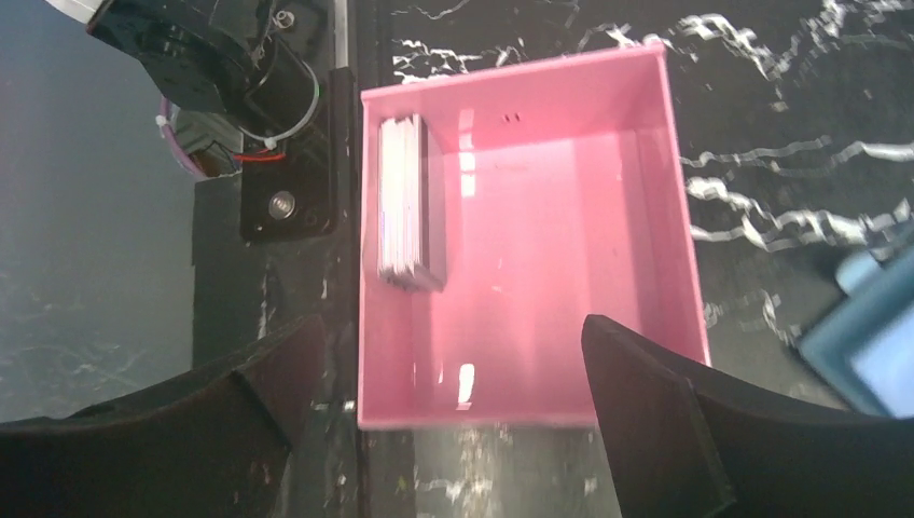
Along the tool's pointing axis, how far past the tip is the pink tray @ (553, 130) in inches? -> Approx. 6.1 inches.
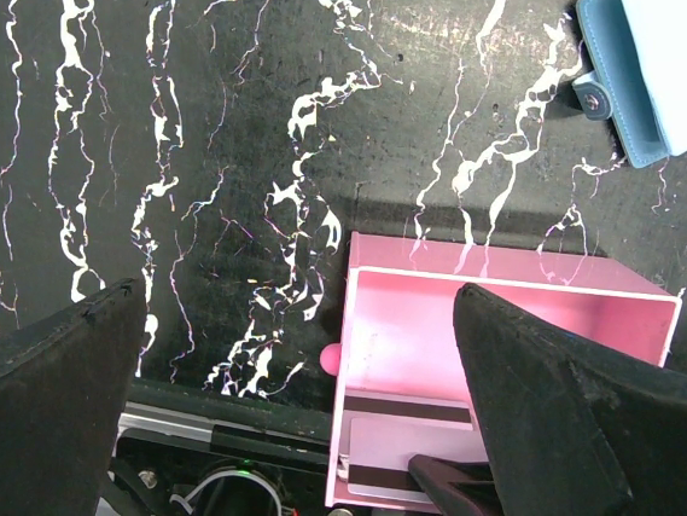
Along the tool's pointing axis, how far past the tip is the pink tray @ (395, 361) in inches? -> Approx. 3.0 inches.
